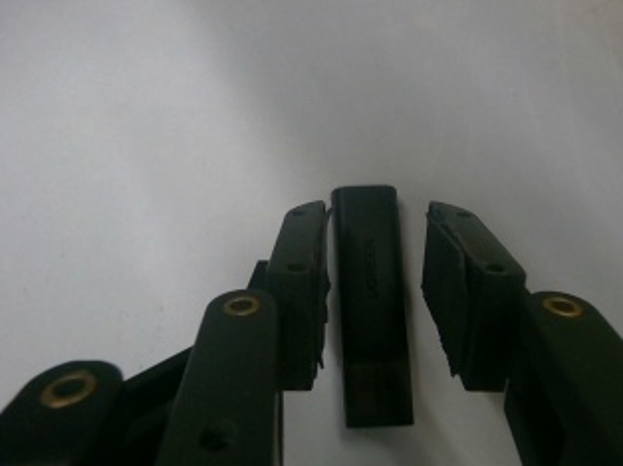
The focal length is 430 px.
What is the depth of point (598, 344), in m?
0.062
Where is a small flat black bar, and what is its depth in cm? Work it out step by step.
Position in the image: (373, 308)
Opposite edges: (365, 187), (380, 425)
Size in the image = sqrt((380 - 365)**2 + (425 - 187)**2) = 238 px
Actual size ~ 5.5 cm
Depth = focal length * actual size / size in the image = 430 * 5.5 / 238 = 9.9 cm
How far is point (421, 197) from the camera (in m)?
0.129
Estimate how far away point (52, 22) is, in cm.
15.4
